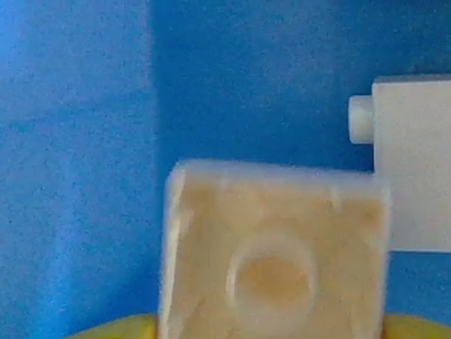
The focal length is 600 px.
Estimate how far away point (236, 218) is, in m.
0.09
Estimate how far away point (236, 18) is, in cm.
12.5
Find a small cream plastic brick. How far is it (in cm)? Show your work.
Position in the image: (274, 280)
Endpoints: (163, 277), (384, 294)
Size in the image = √((384 − 163)² + (294 − 277)²) = 222 px
Physical size ≈ 3.2 cm
Distance = focal length × physical size / size in the image = 600 × 3.2 / 222 = 8.6 cm
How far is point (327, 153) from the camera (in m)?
0.13
